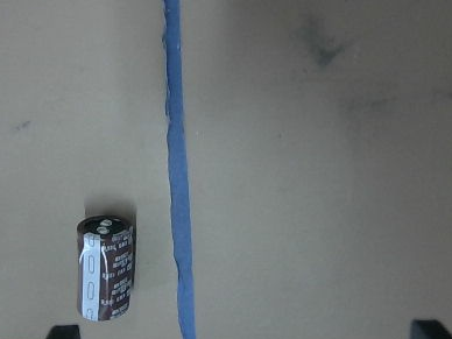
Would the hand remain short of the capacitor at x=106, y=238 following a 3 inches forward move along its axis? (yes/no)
yes

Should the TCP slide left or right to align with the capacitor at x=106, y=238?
left

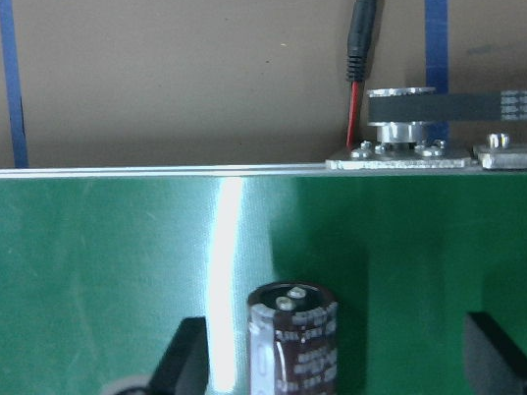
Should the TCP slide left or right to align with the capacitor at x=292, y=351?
left

